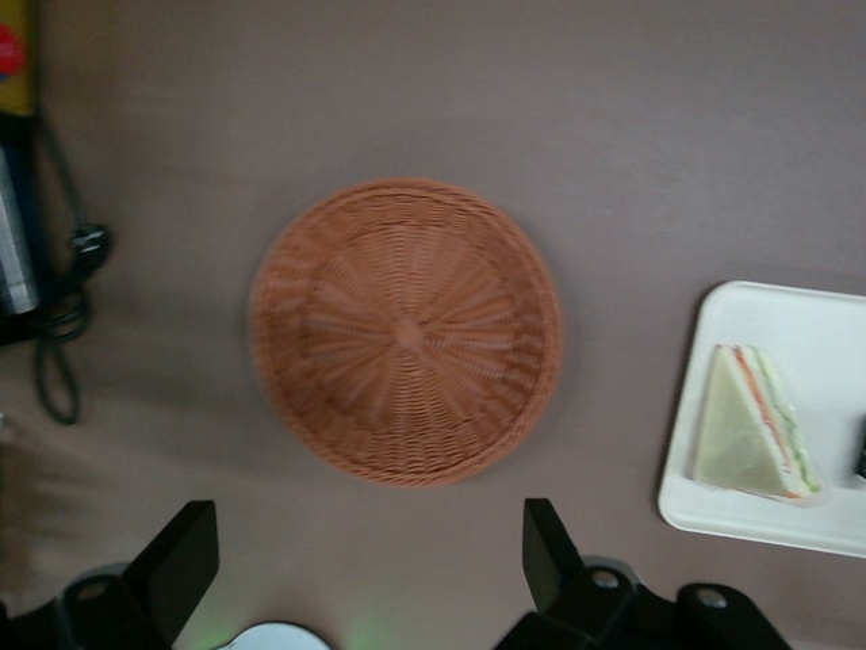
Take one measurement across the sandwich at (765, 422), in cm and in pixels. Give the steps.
True span ≈ 12.0 cm
Opposite edges: (752, 495), (775, 375)
Span in pixels = √((775 − 752)² + (495 − 375)²) = 122 px
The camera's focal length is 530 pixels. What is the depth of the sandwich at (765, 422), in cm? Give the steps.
Depth = focal length × true span ÷ span in pixels = 530 × 12.0 ÷ 122 = 52.1 cm
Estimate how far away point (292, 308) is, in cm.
52.4
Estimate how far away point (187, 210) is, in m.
0.540
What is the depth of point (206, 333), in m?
0.564
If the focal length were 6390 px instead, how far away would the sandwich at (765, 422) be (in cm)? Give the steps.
Depth = focal length × true span ÷ span in pixels = 6390 × 12.0 ÷ 122 = 628.5 cm
